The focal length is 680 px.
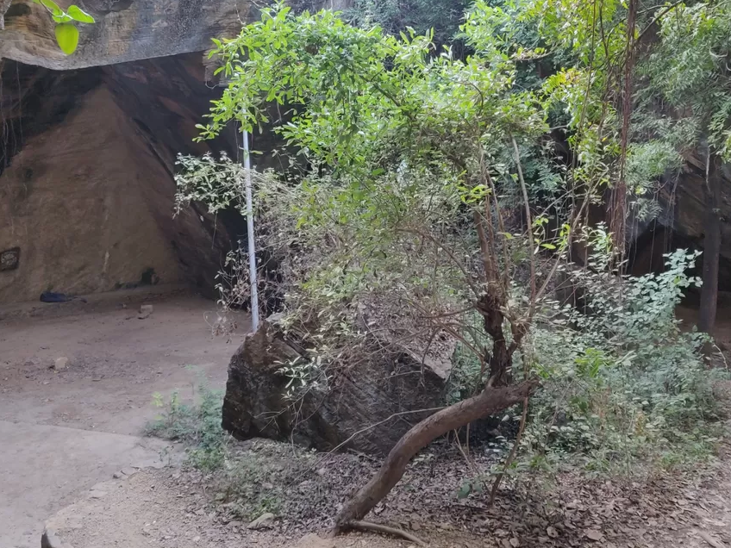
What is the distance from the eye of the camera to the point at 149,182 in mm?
15326

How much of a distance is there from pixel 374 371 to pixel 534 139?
8.43ft

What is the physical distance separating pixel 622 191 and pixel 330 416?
3894mm

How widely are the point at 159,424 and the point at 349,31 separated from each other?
5.67 meters

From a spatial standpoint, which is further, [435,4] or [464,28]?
[435,4]

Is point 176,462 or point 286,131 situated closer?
point 286,131

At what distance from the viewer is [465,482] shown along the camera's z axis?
5112mm

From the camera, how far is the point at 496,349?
453 cm

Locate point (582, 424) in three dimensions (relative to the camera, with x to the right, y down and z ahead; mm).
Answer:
(1646, 1135, 5166)

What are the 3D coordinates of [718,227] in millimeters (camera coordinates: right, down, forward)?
(4889, -641, 9253)

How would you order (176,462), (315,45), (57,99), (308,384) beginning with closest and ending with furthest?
(315,45) → (308,384) → (176,462) → (57,99)

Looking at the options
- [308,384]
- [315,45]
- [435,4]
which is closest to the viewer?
[315,45]

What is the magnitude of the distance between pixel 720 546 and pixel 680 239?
831cm

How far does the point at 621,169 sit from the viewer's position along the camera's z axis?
9.73ft

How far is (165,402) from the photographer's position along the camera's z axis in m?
9.25

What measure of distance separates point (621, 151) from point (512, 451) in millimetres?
2343

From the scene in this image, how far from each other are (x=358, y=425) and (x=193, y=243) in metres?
10.0

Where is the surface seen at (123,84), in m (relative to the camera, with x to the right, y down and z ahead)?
(-4.73, -3.74, 13.51)

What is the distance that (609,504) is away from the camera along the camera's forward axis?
4.80 m

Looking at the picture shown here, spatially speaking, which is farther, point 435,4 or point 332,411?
point 435,4

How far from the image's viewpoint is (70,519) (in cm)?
572

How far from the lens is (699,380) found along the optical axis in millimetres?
6632

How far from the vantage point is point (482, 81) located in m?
4.22
